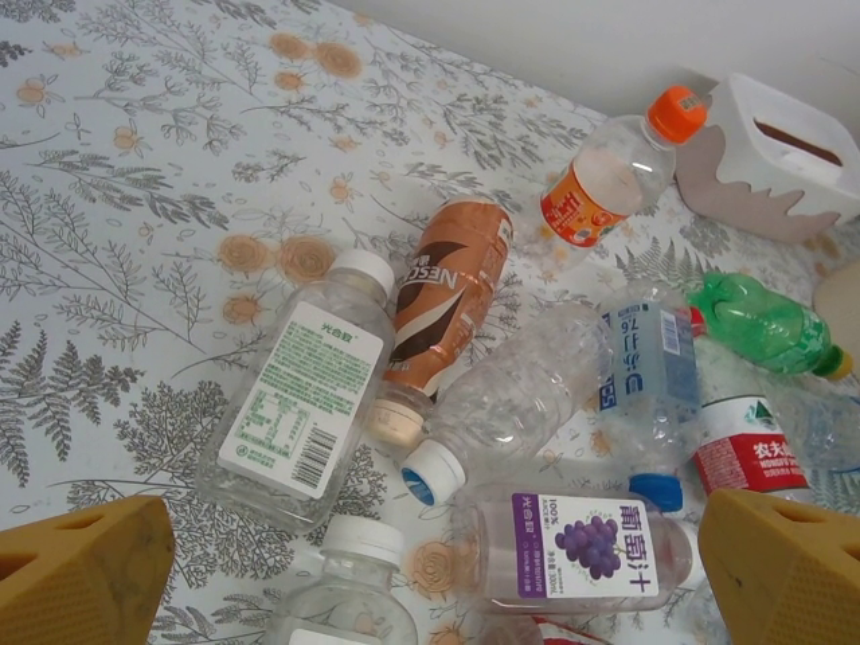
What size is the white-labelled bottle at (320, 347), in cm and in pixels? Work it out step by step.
Actual size: about 15.7 cm
Endpoints: (252, 516), (360, 250)
Size in the image = sqrt((360 - 252)^2 + (516 - 250)^2) = 287 px
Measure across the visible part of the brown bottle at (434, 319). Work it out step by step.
Actual size: about 5.0 cm
Endpoints: (396, 305), (473, 334)
Size in the image = sqrt((473 - 396)^2 + (334 - 305)^2) = 82 px
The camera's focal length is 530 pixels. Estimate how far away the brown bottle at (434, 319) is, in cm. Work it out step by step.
Distance from the camera = focal length * actual size / size in the image = 530 * 5.0 / 82 = 32.3 cm
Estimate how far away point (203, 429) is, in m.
0.281
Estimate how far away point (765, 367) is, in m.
0.466
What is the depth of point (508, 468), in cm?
29.3
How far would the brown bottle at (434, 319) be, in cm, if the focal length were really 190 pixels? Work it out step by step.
Distance from the camera = focal length * actual size / size in the image = 190 * 5.0 / 82 = 11.6 cm
